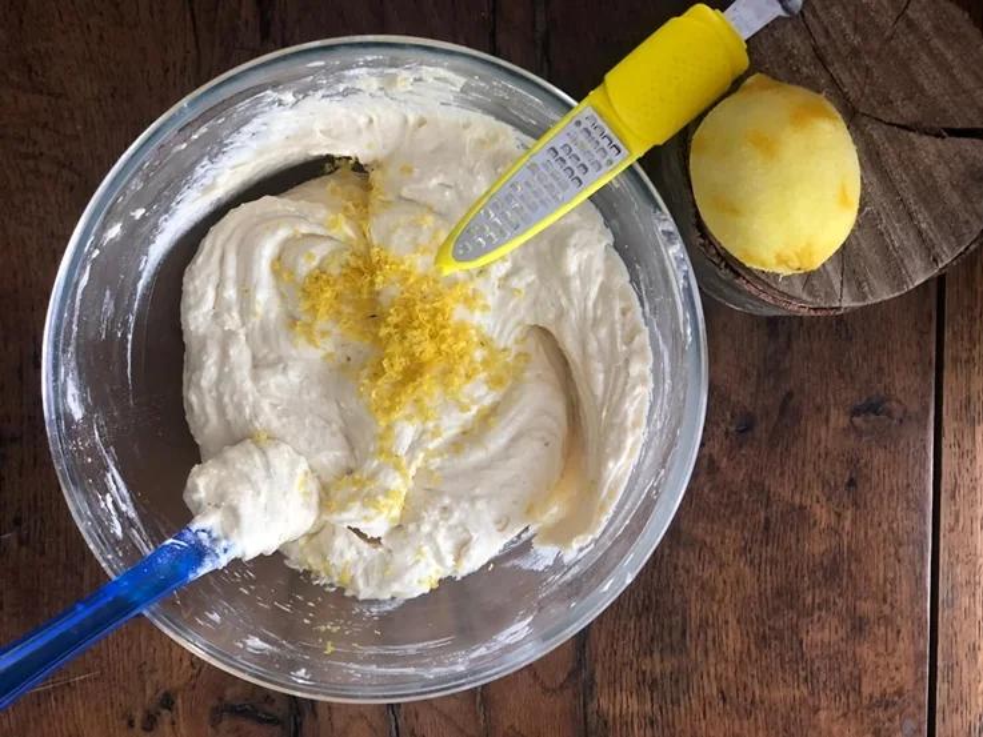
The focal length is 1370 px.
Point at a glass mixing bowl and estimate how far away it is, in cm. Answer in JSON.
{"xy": [156, 443], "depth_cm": 54.4}
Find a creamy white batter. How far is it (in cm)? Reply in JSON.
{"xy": [322, 365], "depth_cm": 52.8}
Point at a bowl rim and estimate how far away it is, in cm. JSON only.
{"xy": [426, 685], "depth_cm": 53.2}
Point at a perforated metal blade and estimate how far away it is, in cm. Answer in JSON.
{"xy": [543, 184], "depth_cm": 49.3}
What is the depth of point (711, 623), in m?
0.57
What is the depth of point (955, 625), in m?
0.58
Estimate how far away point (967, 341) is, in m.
0.57
